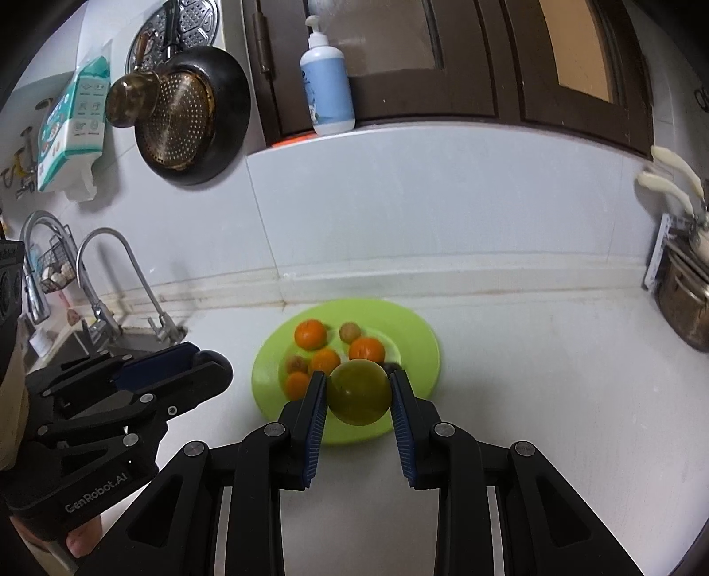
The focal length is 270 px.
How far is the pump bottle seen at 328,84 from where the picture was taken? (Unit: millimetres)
Roughly 260 mm from the viewpoint.
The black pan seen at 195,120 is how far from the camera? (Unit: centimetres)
It's about 24.8 cm away.
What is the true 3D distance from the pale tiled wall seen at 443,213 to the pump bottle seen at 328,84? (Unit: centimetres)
My estimate is 23.2 cm.
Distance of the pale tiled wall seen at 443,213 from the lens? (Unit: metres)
The depth is 0.344 m.
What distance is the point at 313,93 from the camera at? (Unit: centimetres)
Roughly 26.9 cm.
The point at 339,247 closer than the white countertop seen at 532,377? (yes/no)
no
